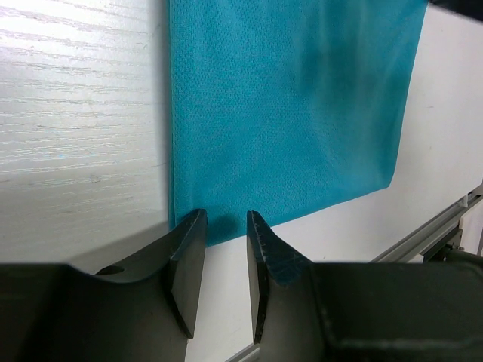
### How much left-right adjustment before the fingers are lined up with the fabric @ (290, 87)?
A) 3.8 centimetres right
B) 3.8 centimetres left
A) 3.8 centimetres right

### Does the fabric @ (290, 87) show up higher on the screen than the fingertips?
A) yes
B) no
A) yes

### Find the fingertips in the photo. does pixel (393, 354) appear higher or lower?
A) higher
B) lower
B) lower

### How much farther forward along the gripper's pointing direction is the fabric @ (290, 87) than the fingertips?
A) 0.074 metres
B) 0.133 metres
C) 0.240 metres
A) 0.074 metres

